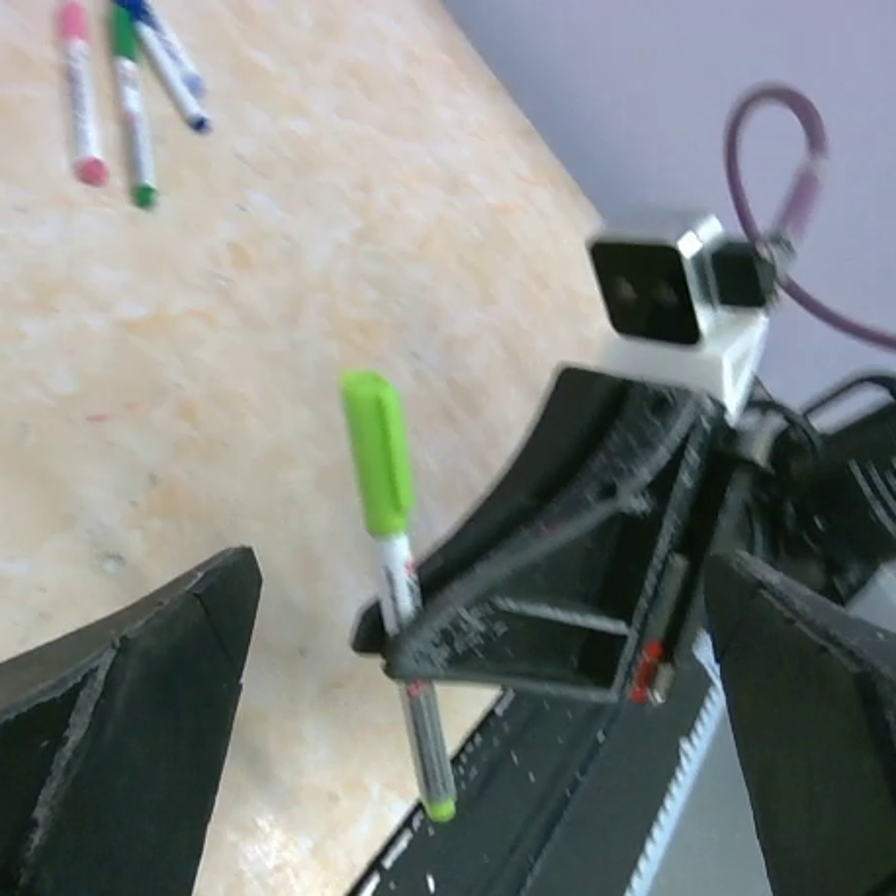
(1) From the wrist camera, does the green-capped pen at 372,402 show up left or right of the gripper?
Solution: With the gripper as reference, the green-capped pen at 372,402 sits to the left.
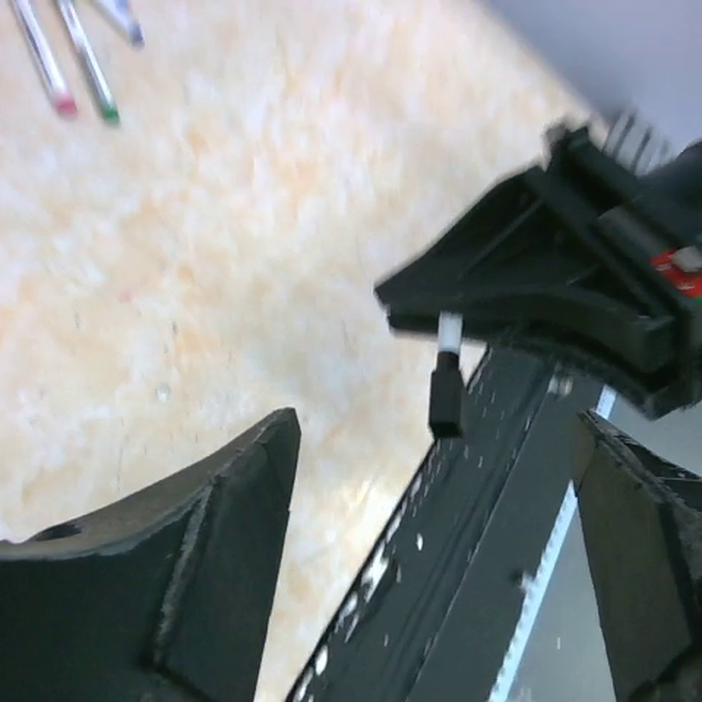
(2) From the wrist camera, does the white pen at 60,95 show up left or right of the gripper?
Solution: With the gripper as reference, the white pen at 60,95 sits to the left.
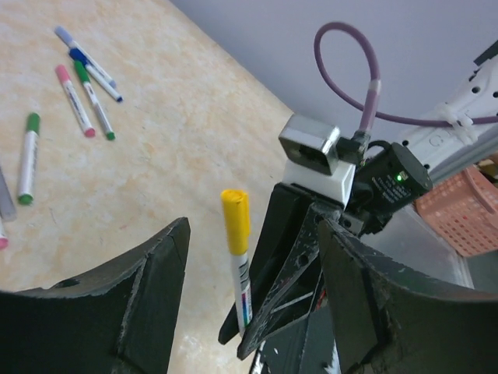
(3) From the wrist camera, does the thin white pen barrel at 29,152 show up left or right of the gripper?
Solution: With the gripper as reference, the thin white pen barrel at 29,152 sits to the left.
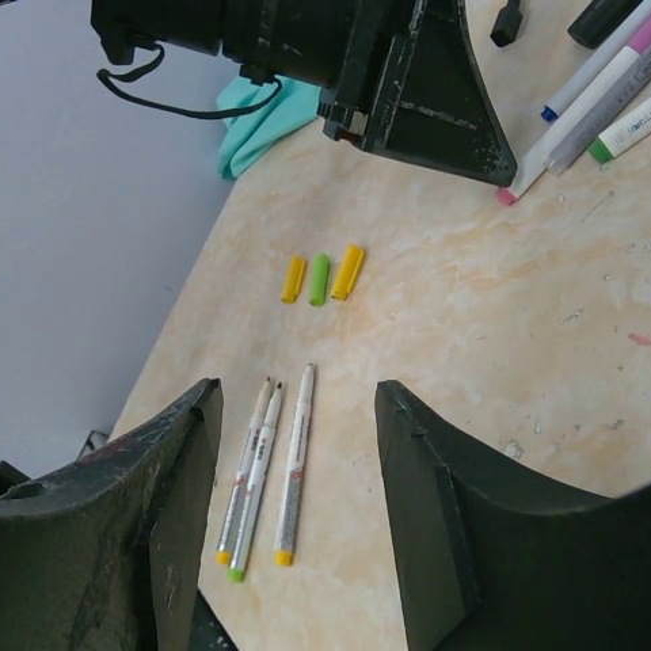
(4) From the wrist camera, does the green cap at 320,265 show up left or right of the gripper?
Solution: With the gripper as reference, the green cap at 320,265 sits to the right.
